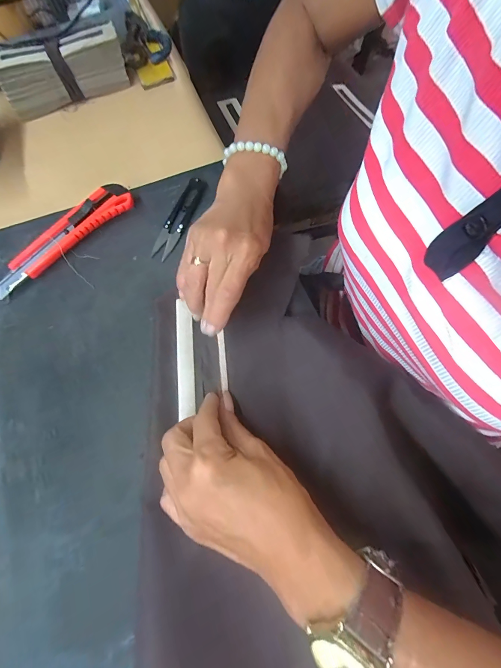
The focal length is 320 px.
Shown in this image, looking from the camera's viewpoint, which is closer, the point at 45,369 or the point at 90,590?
the point at 90,590

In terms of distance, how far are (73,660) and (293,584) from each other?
0.519 ft

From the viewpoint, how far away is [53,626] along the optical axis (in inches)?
8.72

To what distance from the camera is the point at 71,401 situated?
26.3 centimetres

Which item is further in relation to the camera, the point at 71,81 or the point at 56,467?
the point at 71,81

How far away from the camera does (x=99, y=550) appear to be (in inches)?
9.16

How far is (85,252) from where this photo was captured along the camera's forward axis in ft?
0.992

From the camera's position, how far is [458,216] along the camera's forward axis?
0.523ft

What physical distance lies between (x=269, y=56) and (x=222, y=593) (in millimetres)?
431

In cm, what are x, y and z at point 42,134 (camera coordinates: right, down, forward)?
(-29.1, -27.9, 39.3)

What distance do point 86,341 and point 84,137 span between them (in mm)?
351

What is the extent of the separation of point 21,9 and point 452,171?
604mm

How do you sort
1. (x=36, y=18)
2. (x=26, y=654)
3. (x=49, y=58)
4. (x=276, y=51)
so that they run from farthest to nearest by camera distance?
1. (x=36, y=18)
2. (x=49, y=58)
3. (x=276, y=51)
4. (x=26, y=654)

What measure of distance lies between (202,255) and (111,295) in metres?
0.110

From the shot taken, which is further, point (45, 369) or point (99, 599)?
point (45, 369)

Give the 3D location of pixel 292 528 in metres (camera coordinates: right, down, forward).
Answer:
(0.021, 0.102, 0.184)

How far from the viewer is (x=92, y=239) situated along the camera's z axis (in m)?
0.305

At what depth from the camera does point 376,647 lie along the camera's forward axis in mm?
160

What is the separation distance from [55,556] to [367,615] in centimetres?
20.5

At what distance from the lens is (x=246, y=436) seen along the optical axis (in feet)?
0.746

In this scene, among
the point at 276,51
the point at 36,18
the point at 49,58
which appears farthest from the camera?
the point at 36,18

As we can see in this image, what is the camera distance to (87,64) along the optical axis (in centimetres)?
36.2

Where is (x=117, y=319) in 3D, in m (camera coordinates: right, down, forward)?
(-0.124, -0.016, 0.283)
